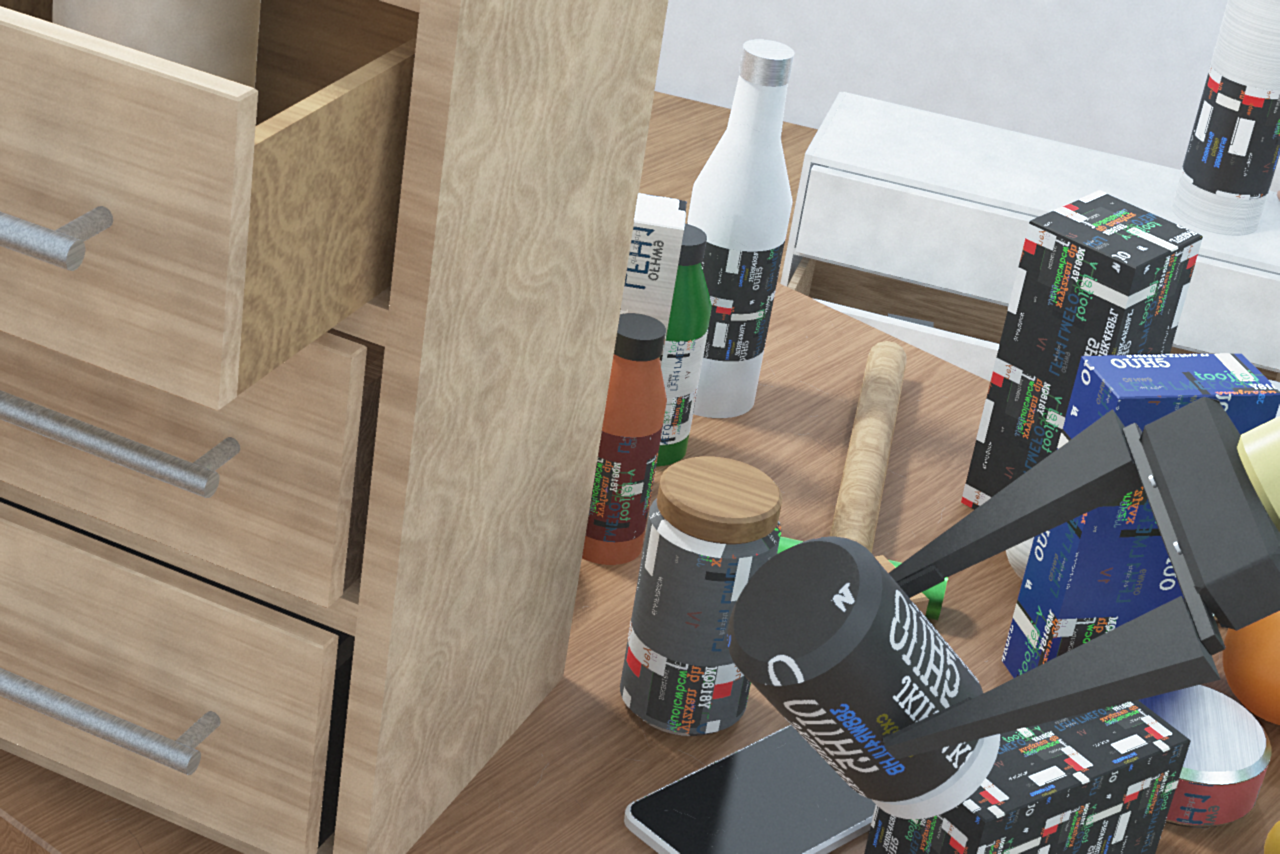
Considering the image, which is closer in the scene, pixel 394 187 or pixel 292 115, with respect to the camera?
pixel 292 115

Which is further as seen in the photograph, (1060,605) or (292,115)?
(1060,605)

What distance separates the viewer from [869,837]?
44.79 inches

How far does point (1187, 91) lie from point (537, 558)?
276.8 cm

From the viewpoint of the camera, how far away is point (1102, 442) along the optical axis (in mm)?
916

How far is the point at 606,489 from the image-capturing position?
4.337 ft

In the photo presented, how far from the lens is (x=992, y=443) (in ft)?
4.69

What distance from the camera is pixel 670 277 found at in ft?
4.35

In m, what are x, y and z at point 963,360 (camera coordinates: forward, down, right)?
(2.393, -0.065, 0.317)

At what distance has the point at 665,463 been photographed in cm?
144.7

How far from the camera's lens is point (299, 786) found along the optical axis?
104.9cm

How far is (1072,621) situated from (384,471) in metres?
0.44

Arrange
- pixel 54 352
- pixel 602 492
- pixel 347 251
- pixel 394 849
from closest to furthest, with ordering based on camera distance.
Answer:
pixel 347 251, pixel 54 352, pixel 394 849, pixel 602 492

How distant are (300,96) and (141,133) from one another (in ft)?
0.75

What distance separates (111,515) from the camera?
3.378 ft

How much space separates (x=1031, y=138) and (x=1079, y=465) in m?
1.70

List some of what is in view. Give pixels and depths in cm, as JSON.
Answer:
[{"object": "phone", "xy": [754, 804], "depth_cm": 116.7}]

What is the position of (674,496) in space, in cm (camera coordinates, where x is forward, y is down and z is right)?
(116.5, 3.3, 1.6)
